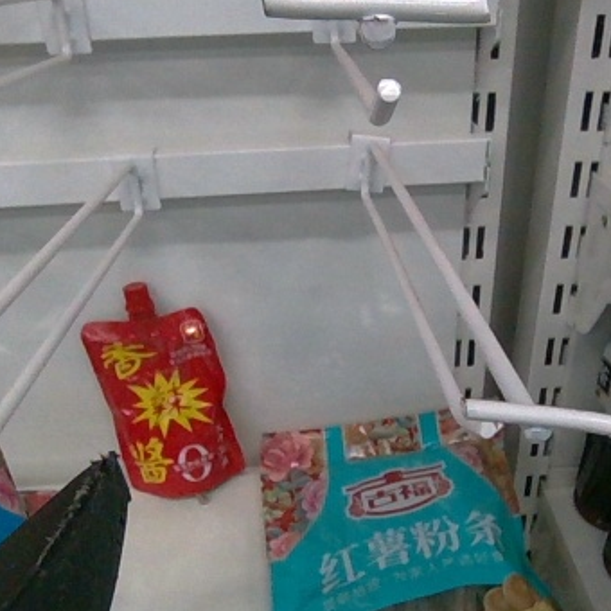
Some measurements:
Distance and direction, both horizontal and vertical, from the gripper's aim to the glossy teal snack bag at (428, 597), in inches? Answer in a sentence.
Depth aside, aligning with the glossy teal snack bag at (428, 597) needs a move of 1.4 inches right and 11.2 inches down.

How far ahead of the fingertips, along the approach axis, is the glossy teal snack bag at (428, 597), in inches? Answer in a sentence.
Along the gripper's pointing direction, the glossy teal snack bag at (428, 597) lies ahead of the fingertips by 8.4 inches.

